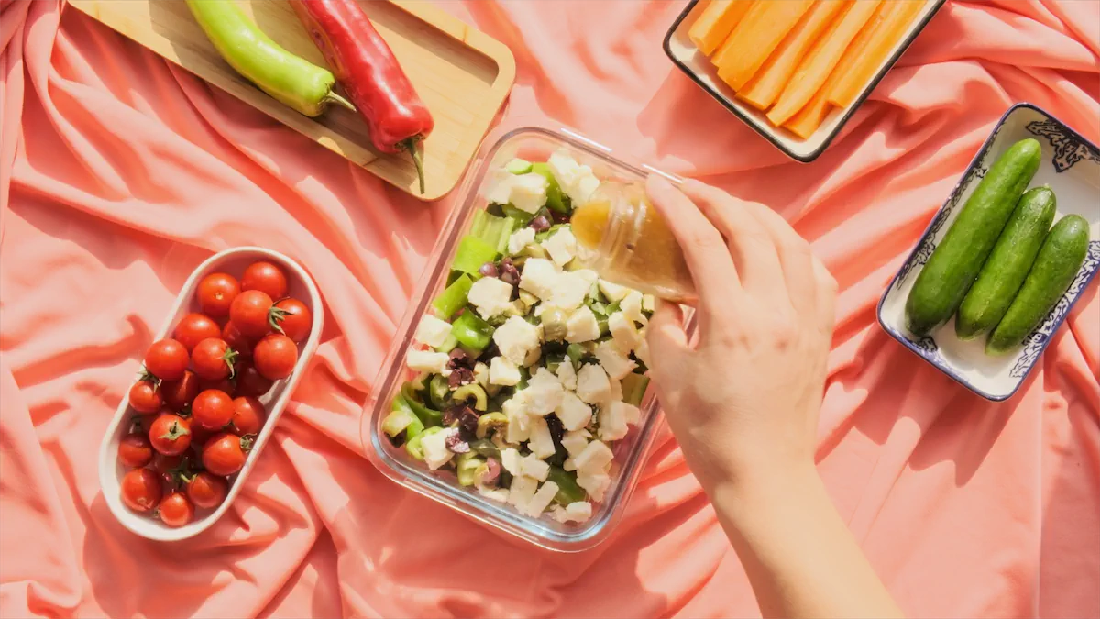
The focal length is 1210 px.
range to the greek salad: 679 mm
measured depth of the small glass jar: 596 mm
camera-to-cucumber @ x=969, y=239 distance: 714 mm
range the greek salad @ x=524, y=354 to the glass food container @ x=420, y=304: 73 mm
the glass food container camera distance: 707 mm
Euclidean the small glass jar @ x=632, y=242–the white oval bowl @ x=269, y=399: 269 mm
